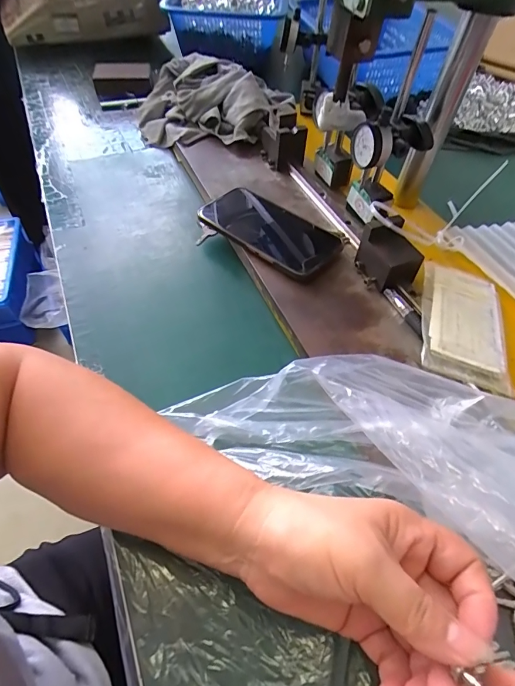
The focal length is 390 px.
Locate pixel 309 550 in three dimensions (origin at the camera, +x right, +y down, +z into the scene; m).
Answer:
(0.025, 0.101, 0.191)

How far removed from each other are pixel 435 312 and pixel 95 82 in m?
0.745

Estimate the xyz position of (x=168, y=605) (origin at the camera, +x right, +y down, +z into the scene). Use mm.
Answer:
(-56, 165, 248)

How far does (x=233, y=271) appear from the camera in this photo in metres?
0.453

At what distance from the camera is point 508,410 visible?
233 millimetres

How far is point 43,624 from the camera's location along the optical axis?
35.8 cm

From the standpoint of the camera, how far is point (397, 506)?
8.59 inches

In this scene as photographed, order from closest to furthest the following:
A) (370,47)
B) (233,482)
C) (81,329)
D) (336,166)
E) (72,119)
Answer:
(233,482) → (370,47) → (81,329) → (336,166) → (72,119)

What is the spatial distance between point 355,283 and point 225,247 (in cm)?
16.2

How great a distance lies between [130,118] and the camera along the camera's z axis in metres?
0.686

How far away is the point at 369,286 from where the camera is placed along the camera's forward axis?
1.316 ft

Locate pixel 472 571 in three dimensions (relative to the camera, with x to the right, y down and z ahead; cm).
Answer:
(11.0, 11.6, 20.1)

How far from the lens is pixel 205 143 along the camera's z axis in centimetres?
57.3

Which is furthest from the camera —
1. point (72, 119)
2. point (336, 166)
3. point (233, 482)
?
point (72, 119)

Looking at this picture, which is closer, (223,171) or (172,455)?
(172,455)

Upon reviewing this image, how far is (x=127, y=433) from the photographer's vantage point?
24.8 centimetres

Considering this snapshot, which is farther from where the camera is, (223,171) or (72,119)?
(72,119)

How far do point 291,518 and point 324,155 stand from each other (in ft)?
1.439

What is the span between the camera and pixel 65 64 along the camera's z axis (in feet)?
2.430

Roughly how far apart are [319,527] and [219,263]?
33.0 cm

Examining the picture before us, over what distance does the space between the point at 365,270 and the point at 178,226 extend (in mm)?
236

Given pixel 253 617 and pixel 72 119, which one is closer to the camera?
pixel 253 617

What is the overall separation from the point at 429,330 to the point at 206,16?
665 mm
